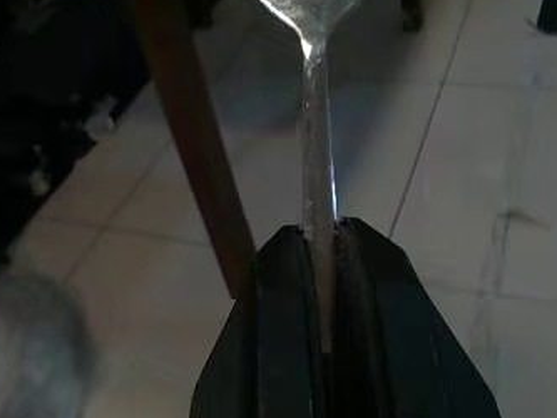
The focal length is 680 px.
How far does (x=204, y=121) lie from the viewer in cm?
75.7

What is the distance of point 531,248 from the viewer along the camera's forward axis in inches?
41.80

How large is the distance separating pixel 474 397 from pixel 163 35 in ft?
2.09

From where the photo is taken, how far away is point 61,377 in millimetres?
1011

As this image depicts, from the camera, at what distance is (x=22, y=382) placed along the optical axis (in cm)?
91.0

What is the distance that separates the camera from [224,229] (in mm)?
852

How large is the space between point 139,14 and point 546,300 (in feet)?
2.28

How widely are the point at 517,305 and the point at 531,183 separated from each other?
0.840 feet

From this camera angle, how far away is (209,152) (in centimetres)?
78.0

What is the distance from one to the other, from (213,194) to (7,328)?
0.35 m

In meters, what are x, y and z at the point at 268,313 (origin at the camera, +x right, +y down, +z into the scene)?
(-0.001, 0.012, 0.083)

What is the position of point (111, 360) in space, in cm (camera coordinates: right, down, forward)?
(-26.1, 23.4, 106.9)

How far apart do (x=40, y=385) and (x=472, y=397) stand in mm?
984

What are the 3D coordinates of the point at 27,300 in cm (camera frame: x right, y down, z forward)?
(-40.1, 14.4, 108.0)

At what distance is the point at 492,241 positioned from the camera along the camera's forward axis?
108.7cm

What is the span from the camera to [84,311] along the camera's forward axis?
1.16m

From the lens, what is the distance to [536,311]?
98.2cm
